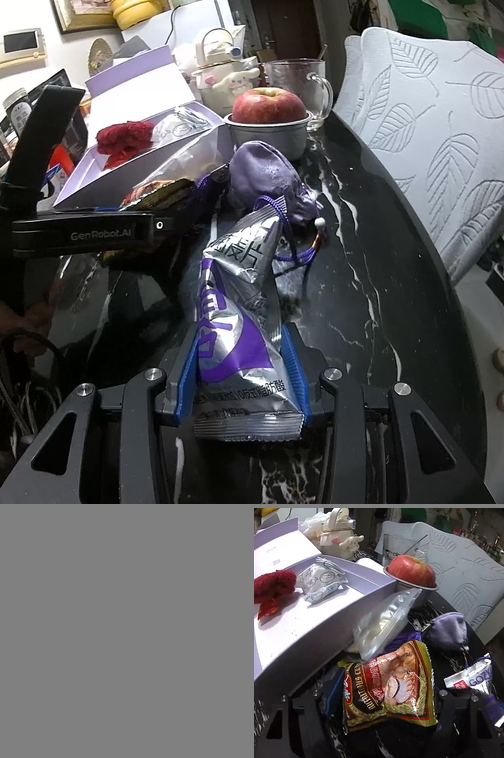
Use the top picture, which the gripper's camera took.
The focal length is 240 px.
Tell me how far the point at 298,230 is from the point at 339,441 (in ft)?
0.509

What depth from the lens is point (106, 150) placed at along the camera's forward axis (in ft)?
1.035

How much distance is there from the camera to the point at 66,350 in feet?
0.468

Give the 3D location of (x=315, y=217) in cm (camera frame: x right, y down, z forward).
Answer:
(4.8, -2.6, 17.3)

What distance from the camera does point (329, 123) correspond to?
1.098ft

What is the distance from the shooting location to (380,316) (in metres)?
0.128

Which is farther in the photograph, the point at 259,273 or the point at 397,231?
the point at 397,231

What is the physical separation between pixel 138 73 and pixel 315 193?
0.548 meters

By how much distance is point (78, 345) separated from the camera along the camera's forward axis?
5.70 inches

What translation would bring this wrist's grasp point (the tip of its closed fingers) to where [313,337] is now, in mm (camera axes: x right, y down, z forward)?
(39, 6, 1)

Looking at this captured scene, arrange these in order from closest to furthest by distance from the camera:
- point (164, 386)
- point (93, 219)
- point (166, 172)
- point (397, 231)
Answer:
1. point (164, 386)
2. point (93, 219)
3. point (397, 231)
4. point (166, 172)

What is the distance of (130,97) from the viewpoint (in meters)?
0.387

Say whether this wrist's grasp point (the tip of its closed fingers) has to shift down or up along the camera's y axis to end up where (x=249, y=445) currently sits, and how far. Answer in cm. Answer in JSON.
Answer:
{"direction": "down", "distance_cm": 5.5}

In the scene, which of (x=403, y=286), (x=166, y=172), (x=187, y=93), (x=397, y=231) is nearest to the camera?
(x=403, y=286)

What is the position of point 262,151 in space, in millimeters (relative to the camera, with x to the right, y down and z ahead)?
(8, -72, 161)

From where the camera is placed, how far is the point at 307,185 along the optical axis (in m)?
0.224

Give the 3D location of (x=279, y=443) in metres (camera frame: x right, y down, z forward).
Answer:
(0.015, 0.096, 0.091)

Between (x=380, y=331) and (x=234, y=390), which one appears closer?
(x=234, y=390)

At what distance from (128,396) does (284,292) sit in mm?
113

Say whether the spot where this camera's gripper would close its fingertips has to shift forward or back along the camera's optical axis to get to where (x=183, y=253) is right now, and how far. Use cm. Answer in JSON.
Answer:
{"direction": "forward", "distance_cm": 6.4}

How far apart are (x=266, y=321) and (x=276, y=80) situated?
1.039 ft

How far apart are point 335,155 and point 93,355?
31.6 centimetres

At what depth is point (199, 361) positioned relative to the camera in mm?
88

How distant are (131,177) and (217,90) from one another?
242 millimetres

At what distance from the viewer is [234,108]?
22.0 cm

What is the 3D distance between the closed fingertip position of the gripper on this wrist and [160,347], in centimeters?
5.9

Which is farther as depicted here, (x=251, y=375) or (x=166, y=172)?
(x=166, y=172)
